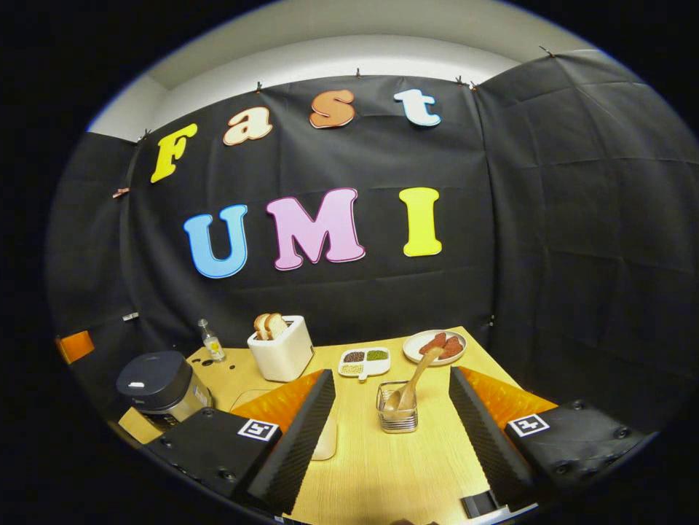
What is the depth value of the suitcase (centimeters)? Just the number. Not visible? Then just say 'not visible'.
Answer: not visible
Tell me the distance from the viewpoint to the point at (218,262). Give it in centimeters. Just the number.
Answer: 85.5
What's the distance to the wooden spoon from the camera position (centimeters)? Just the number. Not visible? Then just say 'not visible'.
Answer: 37.4
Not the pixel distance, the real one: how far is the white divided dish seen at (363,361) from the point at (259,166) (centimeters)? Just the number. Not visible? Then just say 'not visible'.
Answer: 90.2
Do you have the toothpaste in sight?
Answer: no
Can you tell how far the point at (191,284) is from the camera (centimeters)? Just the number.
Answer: 87.2
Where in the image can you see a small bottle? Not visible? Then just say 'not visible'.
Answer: (212,340)
